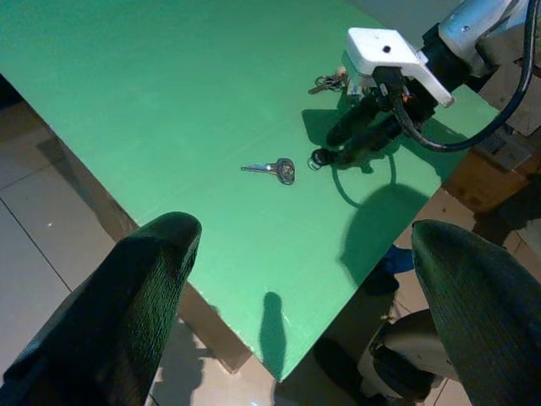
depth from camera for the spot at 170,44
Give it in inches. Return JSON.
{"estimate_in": 15.3}
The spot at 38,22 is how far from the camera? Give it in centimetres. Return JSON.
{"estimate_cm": 36.3}
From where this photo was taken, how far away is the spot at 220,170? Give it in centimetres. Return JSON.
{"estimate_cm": 30.5}
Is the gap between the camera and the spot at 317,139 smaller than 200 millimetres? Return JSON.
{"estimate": false}
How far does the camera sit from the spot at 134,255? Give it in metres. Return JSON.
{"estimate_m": 0.071}
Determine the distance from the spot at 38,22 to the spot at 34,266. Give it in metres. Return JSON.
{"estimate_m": 0.570}
